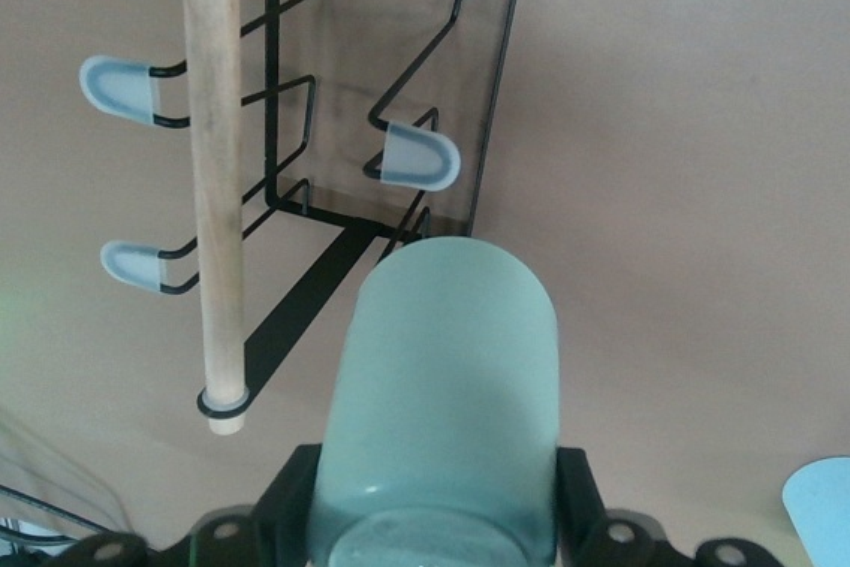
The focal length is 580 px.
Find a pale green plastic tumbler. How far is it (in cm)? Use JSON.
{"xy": [434, 516], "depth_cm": 11.6}
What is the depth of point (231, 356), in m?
0.207
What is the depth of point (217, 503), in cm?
55.5
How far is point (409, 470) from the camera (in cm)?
11.9
